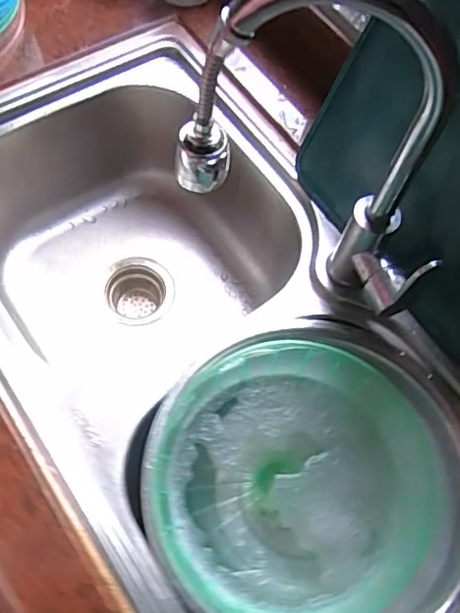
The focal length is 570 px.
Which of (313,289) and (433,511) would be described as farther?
(313,289)

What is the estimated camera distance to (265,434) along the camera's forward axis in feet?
1.91

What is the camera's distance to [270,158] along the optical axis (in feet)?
2.25

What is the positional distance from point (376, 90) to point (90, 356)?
52.0 cm

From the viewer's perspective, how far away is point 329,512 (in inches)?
21.89

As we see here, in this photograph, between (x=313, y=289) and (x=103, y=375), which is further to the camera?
(x=103, y=375)

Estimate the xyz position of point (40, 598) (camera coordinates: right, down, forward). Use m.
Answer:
(-0.152, 0.235, 0.448)

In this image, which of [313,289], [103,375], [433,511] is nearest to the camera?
[433,511]

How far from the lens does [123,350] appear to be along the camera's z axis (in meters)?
0.83

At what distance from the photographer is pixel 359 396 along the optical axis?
0.60 meters

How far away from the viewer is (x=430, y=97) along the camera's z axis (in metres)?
0.40

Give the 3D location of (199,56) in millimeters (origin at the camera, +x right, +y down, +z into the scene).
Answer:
(-40, -320, 752)

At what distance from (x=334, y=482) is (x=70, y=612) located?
0.887 feet

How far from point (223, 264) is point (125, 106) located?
253 millimetres

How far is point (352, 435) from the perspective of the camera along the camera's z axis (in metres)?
0.59

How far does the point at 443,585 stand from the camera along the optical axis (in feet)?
1.69

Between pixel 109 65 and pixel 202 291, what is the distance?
32.5cm

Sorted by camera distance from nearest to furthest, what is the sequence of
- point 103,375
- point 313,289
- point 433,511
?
point 433,511 < point 313,289 < point 103,375

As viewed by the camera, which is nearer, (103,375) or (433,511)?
(433,511)

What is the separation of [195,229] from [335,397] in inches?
14.63

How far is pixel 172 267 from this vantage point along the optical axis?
863 millimetres

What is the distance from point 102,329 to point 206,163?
1.347ft

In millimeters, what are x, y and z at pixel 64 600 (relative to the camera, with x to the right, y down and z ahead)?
(-133, 238, 450)
